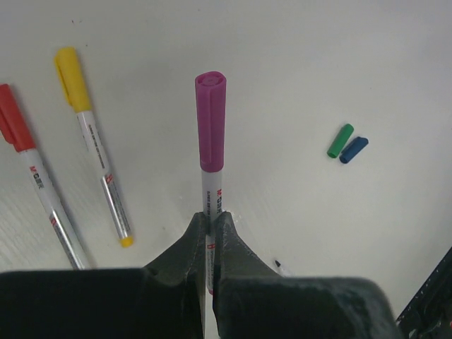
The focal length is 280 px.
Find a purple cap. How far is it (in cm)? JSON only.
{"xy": [210, 82], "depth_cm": 10.1}
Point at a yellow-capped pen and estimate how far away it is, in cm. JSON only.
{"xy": [66, 60], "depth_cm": 17.6}
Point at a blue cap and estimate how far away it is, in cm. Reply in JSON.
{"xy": [360, 143], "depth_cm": 31.4}
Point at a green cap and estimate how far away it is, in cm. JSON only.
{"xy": [341, 139], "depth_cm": 30.1}
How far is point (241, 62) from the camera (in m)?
0.247
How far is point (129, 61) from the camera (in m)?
0.202
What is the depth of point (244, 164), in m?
0.252
